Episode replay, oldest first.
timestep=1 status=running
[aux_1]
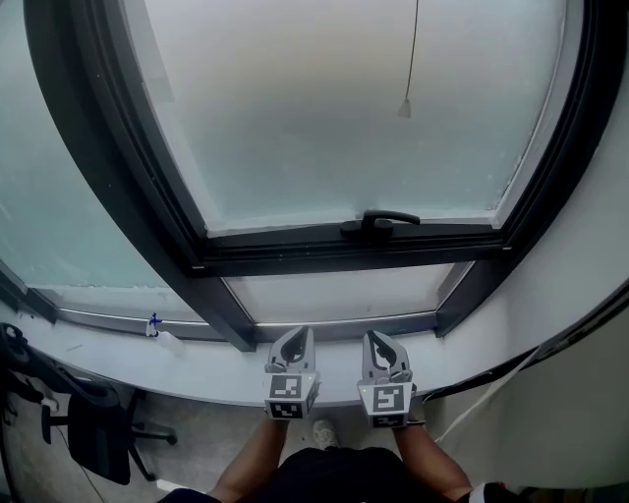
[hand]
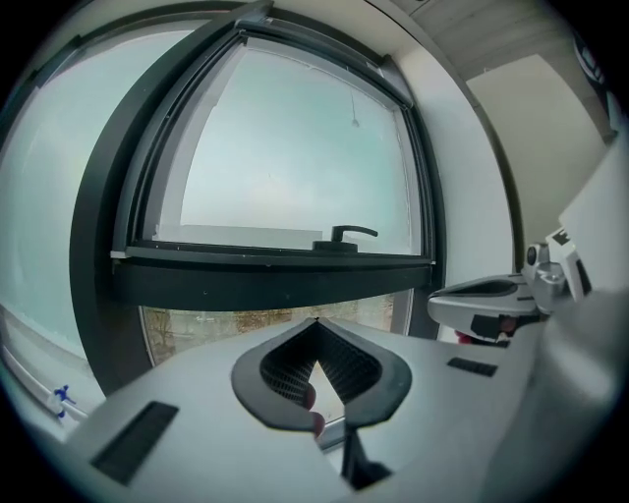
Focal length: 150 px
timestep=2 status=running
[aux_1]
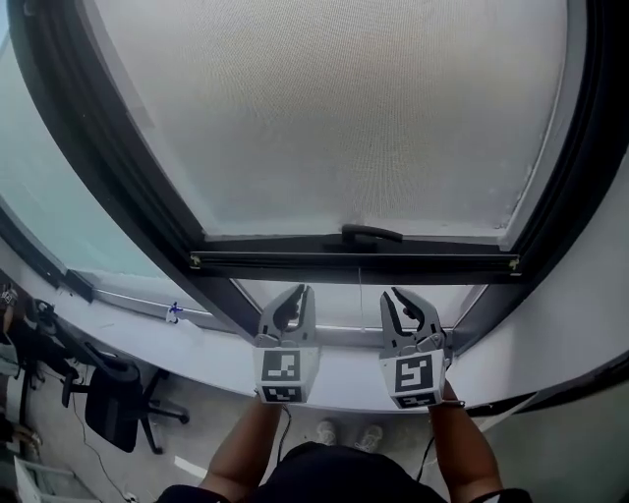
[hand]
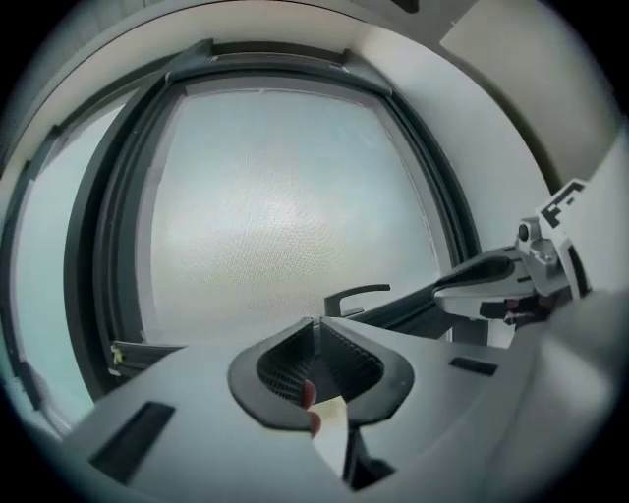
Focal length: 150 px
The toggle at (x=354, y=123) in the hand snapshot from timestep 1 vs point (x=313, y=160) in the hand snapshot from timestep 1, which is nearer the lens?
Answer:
point (x=313, y=160) in the hand snapshot from timestep 1
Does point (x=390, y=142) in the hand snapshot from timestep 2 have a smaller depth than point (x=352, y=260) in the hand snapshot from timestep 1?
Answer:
No
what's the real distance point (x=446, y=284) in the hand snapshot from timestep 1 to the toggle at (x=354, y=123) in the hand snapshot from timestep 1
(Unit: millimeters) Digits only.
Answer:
688
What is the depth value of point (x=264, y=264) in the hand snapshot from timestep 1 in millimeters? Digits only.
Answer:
230
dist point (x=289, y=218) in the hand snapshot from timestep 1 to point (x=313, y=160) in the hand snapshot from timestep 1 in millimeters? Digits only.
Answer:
174
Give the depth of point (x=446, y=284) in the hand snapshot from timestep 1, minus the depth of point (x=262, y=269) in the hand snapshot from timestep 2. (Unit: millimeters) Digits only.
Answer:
200
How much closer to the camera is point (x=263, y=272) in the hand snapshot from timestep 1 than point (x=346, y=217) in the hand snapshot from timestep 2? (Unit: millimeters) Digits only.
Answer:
87
